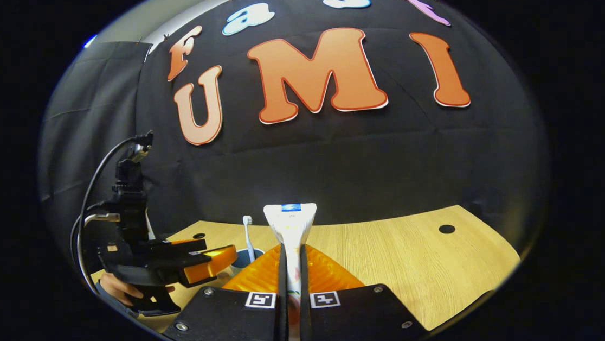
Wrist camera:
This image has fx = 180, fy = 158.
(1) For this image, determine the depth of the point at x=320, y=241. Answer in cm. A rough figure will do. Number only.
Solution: 44
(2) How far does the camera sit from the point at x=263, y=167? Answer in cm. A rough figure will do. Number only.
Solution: 53
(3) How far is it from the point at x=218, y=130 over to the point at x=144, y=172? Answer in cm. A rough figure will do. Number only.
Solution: 55
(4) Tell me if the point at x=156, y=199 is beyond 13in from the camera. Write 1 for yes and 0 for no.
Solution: 1
